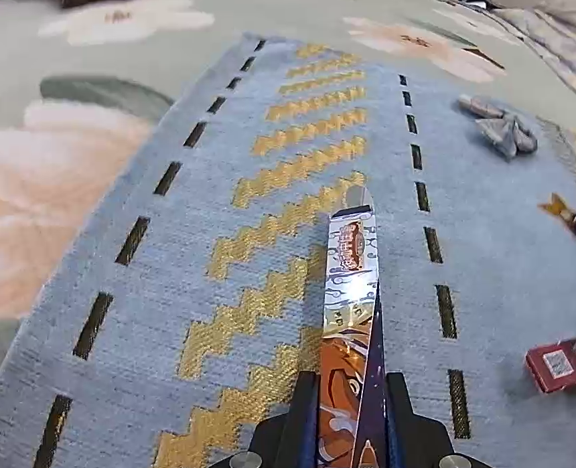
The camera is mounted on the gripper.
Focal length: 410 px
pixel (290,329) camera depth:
13.5 cm
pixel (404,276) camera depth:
16.0 cm
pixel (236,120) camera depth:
23.2 cm
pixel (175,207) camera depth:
17.1 cm
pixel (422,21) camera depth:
57.5 cm
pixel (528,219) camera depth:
20.8 cm
